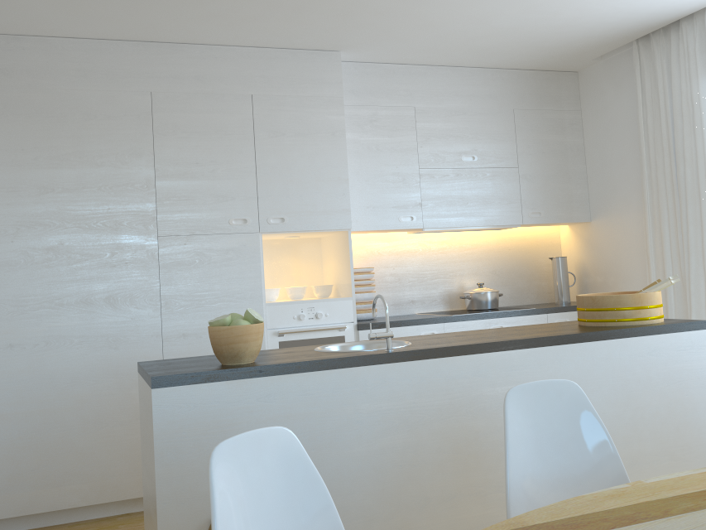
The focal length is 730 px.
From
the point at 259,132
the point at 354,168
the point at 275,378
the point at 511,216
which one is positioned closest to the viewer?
the point at 275,378

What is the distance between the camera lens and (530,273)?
5.78 metres

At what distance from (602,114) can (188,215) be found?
309 cm

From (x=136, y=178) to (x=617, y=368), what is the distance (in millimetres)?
2750

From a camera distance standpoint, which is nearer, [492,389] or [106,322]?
[492,389]

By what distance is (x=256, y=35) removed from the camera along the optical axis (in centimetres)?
426

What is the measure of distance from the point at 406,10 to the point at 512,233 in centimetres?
229

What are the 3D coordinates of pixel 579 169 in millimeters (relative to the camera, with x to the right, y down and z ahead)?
(1711, -723, 5520)

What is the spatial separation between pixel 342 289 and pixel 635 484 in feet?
10.5

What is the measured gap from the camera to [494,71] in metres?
5.30

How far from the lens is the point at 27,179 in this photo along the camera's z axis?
3.98m

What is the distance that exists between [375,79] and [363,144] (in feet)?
1.54

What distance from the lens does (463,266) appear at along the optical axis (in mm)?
5575

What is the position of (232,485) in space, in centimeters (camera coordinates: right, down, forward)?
(-26, 47, 160)

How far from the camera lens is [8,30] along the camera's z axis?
391 centimetres

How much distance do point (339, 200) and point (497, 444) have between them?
84.6 inches

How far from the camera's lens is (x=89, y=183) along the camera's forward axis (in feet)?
13.4

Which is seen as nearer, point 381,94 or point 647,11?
point 647,11

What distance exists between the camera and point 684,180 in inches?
179

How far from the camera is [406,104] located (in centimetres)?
503

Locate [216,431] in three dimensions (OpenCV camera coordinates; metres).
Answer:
(-0.46, 0.56, 2.51)

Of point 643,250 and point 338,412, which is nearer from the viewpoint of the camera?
point 338,412

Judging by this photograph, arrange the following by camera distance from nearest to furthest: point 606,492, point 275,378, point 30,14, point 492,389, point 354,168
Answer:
point 606,492, point 275,378, point 492,389, point 30,14, point 354,168
